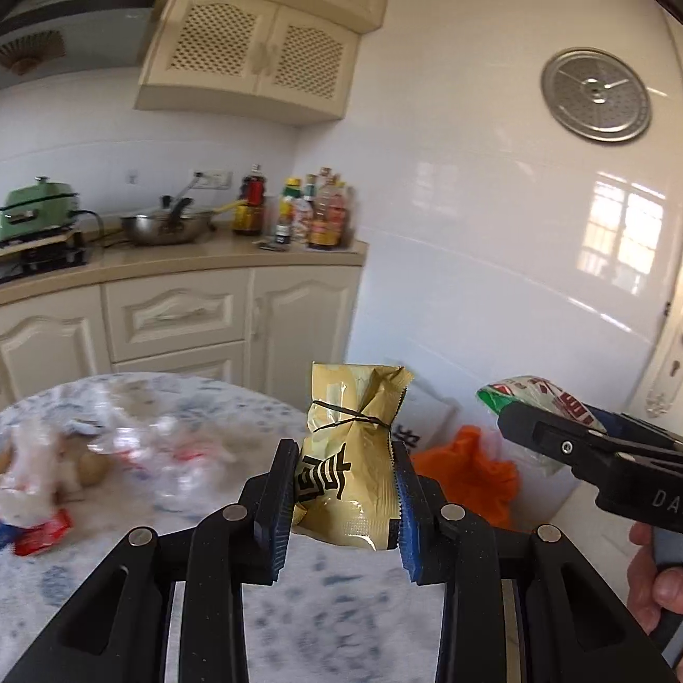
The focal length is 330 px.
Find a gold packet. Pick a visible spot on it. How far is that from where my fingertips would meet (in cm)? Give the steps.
Where the fingertips would meet: at (339, 453), depth ~ 13.1 cm
Gold packet: at (345, 492), depth ~ 9.6 cm
Ahead = object depth - fingertip depth = 9.6 - 13.1 = -3.5 cm
Right of the fingertips ~ 0.2 cm
Down from the fingertips ~ 0.3 cm
Straight-line distance = sqrt(ahead**2 + right**2 + down**2) = sqrt((-3.5)**2 + 0.2**2 + 0.3**2) = 3.5 cm
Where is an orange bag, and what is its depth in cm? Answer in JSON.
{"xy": [477, 482], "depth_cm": 75.9}
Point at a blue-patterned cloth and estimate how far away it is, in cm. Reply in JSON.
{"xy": [343, 615], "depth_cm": 18.6}
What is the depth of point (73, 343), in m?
0.598
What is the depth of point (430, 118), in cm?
74.0
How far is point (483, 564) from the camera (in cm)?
5.9
